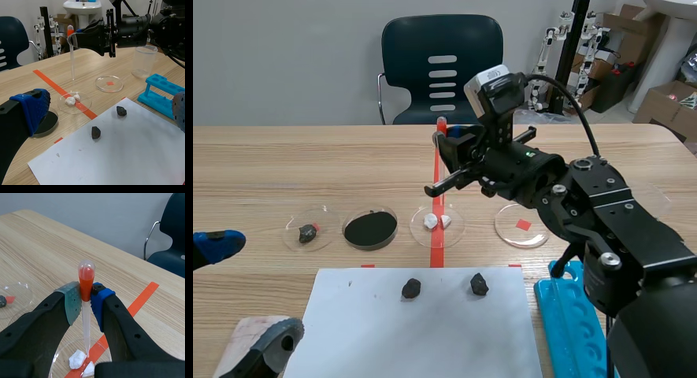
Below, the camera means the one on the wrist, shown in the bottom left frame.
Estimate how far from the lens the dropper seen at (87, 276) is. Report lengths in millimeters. 95
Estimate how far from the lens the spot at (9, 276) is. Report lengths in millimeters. 375
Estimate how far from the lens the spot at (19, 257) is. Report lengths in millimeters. 430
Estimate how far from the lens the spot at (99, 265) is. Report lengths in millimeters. 397
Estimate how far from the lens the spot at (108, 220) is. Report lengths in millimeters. 921
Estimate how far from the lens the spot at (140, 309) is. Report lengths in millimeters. 300
